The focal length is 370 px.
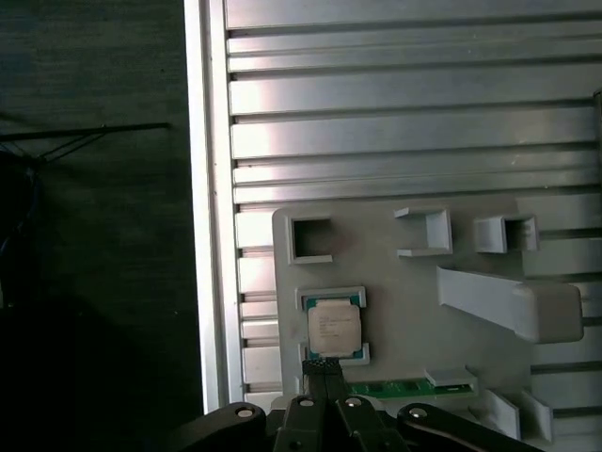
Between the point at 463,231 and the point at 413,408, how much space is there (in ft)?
0.82

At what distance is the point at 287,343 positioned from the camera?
1.061ft

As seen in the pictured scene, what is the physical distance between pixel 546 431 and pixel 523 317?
166mm

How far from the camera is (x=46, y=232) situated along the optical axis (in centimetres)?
117.3

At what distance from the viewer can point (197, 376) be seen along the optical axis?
117.6cm

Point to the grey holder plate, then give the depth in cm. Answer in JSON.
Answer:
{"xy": [395, 312], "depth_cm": 32.5}

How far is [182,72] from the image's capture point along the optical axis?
1.21 m

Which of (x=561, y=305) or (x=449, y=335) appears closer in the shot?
(x=561, y=305)

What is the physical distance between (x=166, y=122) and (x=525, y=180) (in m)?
1.11

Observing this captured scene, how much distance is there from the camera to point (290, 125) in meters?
0.34

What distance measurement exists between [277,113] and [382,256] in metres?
0.16

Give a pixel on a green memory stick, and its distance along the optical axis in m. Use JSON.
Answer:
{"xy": [404, 386], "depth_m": 0.312}

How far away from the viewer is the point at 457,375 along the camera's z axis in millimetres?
309

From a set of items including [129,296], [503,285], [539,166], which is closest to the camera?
[503,285]

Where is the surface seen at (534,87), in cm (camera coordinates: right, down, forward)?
(21.5, -13.0, 33.7)

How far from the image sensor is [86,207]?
1182 mm

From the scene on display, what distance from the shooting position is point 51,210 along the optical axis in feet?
3.86

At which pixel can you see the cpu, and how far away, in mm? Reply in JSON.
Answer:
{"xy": [334, 329], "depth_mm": 308}

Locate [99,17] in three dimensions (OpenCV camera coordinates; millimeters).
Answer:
(-658, -699, 1215)

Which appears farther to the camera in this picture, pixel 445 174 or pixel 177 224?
pixel 177 224
